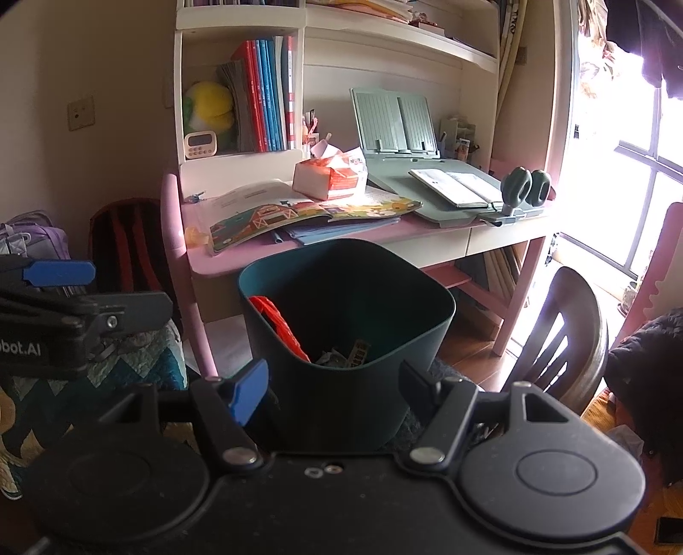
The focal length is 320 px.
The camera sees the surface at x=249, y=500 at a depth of 0.044 m.
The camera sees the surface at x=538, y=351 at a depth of 0.486 m.
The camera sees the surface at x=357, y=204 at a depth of 0.569 m.
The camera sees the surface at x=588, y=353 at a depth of 0.243 m.
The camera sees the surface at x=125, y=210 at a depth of 0.701 m.
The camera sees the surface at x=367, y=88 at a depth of 0.810 m.
